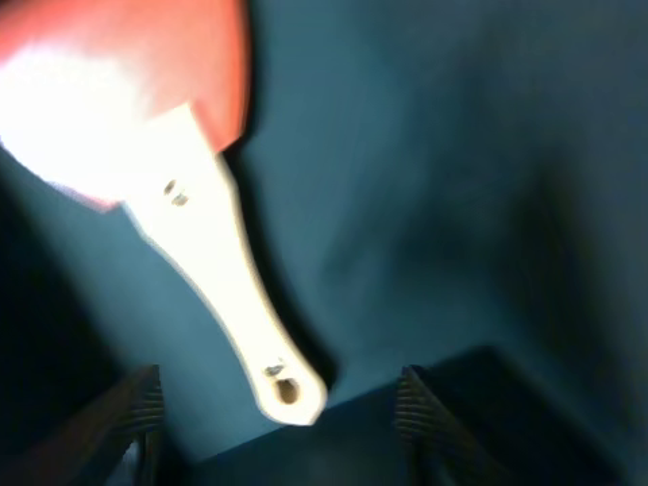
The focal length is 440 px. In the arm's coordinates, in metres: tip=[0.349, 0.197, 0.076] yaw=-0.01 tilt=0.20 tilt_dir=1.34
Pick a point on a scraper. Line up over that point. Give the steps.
Scraper: at (97, 81)
Spot straight below the gripper: (269, 277)
Error right in the image ≈ -0.052 m
Error up in the image ≈ 0.071 m
Image right, in the arm's axes = (cos(yaw), sin(yaw)) = (cos(-0.01), sin(-0.01)) = (1.000, -0.010)
Image up, in the arm's axes = (-sin(yaw), cos(yaw)) = (0.010, 1.000)
Move = error right × image right + error up × image up = -0.052 × (1.000, -0.010) + 0.071 × (0.010, 1.000) = (-0.051, 0.072) m
Goal = tip + move = (0.349, 0.197) + (-0.051, 0.072) = (0.298, 0.269) m
Distance to move = √((-0.051)² + 0.072²) = 0.088 m
Already lined up (within 0.02 m)? 0.088 ≥ 0.02, so no
